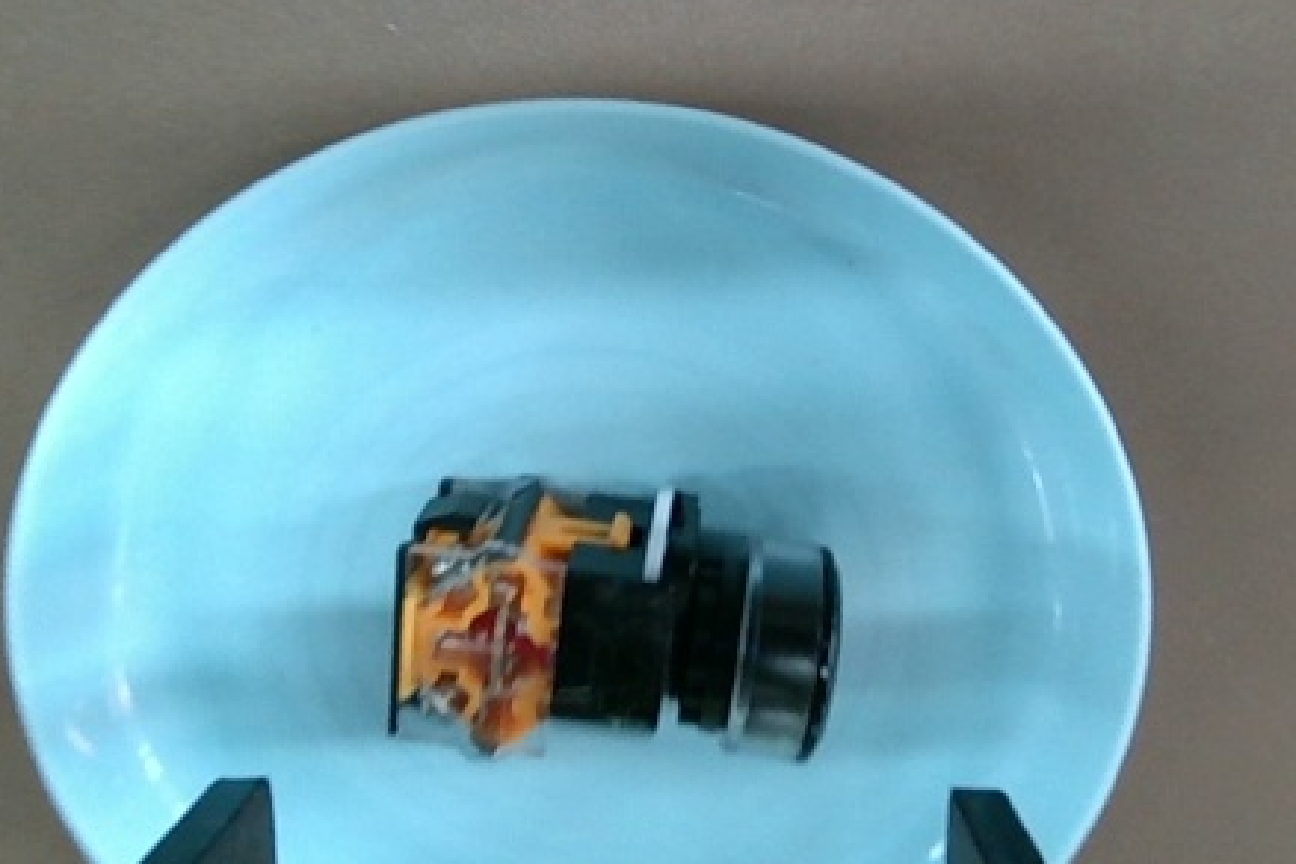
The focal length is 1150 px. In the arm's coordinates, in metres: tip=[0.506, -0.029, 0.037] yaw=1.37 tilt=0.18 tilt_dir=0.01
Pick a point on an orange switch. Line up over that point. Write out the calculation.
Orange switch: at (602, 643)
Where the gripper would land: (622, 740)
Offset right in the picture ≈ -0.003 m
Offset up in the picture ≈ 0.019 m
Picture right, in the arm's axes = (cos(yaw), sin(yaw)) = (cos(1.37), sin(1.37)) = (0.199, 0.980)
Picture up, in the arm's axes = (-sin(yaw), cos(yaw)) = (-0.980, 0.199)
Move = offset right × picture right + offset up × picture up = -0.003 × (0.199, 0.980) + 0.019 × (-0.980, 0.199) = (-0.019, 0.001) m
New position = tip + move = (0.506, -0.029) + (-0.019, 0.001) = (0.487, -0.028) m
Distance to move = √((-0.019)² + 0.001²) = 0.019 m
Lined up to begin with (within 0.02 m)? 0.019 < 0.02, so yes
